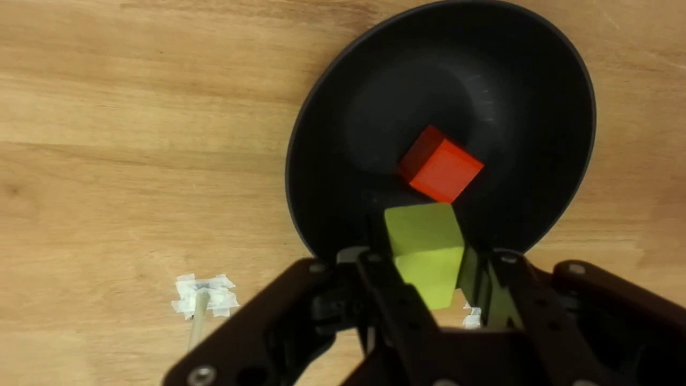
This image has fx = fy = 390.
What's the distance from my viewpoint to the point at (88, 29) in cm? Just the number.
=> 20.8
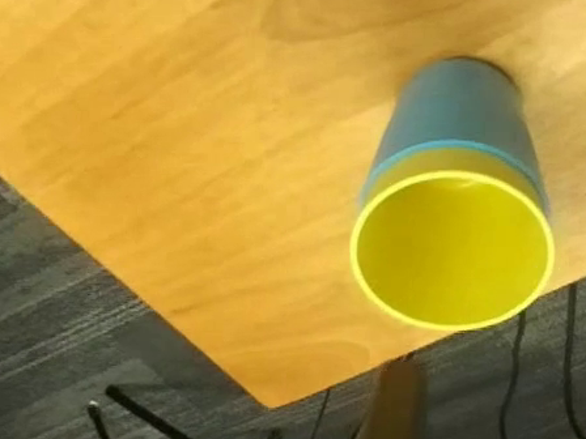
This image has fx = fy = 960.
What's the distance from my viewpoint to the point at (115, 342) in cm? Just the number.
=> 173.7
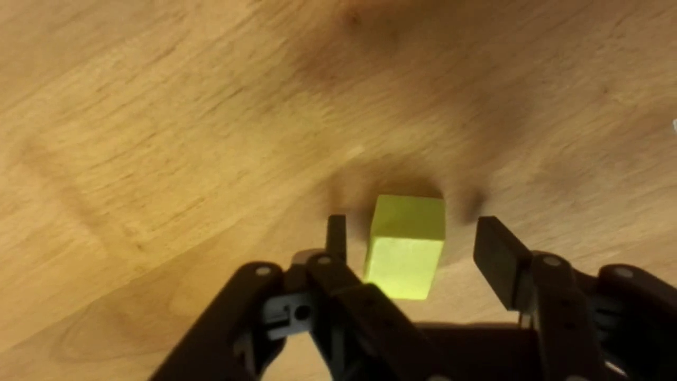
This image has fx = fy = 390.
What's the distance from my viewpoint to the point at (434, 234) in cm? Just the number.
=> 14.9
